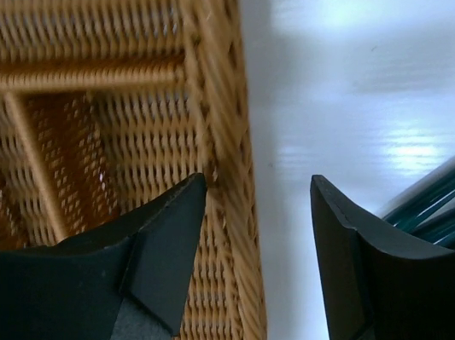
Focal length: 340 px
Approach-axis distance from fingertips to the wicker tray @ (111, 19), please. Round it. -> approximately 8 cm
Give me the side offset to the wicker tray, measured from the fingertips. Round it. -> left 8 cm
